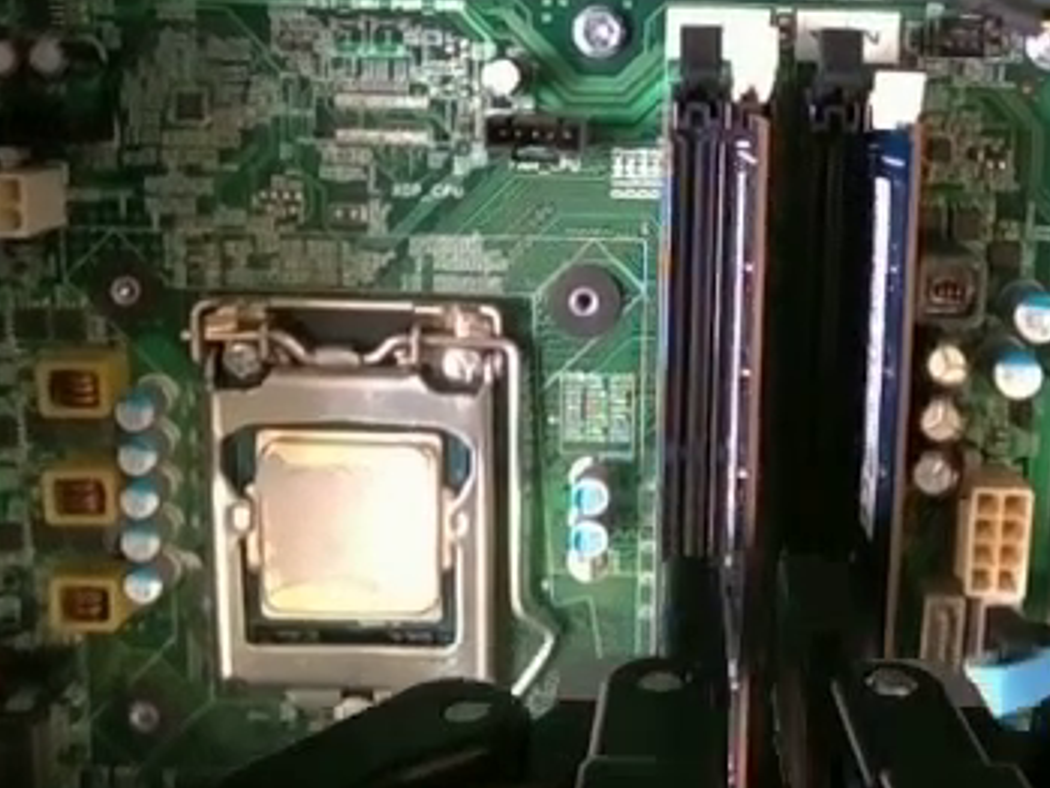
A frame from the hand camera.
On the horizontal interval spanning the centers of the square silver chip at 344,548 and the white connector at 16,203, which end, right or left, is the square silver chip at 344,548 at?
right
To spot the white connector near the beginning of an edge-to-edge sweep of the photo, should the sweep begin at the left or right edge?
left
To put the square silver chip at 344,548 at the image centre by sliding the object itself, should it move right or left?
right
If each half of the frame held a separate inventory, which half's inventory, left or right, would be missing the motherboard at 206,368?
right
